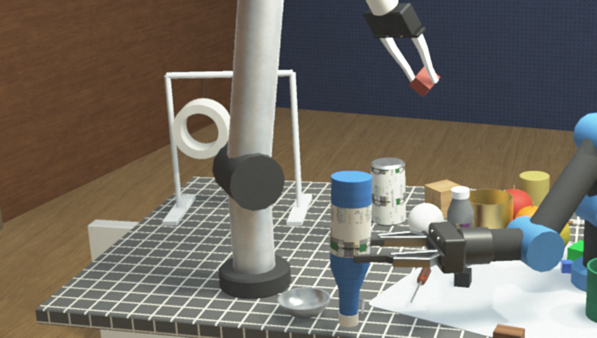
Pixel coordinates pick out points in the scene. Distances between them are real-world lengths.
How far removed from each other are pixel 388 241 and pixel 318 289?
171mm

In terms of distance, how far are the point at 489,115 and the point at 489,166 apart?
71.1cm

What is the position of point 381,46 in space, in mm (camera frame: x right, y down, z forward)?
(440, -654, 5453)

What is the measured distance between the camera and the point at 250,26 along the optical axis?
160.6 cm

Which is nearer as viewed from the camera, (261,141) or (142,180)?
(261,141)

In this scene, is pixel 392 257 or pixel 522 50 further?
pixel 522 50

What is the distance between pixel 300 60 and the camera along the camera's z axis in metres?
5.709

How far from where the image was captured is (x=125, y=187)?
461.2cm

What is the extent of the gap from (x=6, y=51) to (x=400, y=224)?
2.637 metres

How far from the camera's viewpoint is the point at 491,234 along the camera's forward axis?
1.534 meters

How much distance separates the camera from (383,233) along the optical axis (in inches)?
62.25

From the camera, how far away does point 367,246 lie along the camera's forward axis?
4.941 feet

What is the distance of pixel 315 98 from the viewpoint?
225.85 inches

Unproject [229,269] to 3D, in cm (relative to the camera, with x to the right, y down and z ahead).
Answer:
(-11.7, 17.1, 174.4)

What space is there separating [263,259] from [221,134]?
38.5cm

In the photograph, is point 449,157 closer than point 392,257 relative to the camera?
No

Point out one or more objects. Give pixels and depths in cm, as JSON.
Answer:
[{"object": "block", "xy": [422, 82], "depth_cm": 175.3}, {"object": "bowl", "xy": [304, 301], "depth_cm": 167.0}]

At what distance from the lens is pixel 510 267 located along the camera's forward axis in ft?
5.820
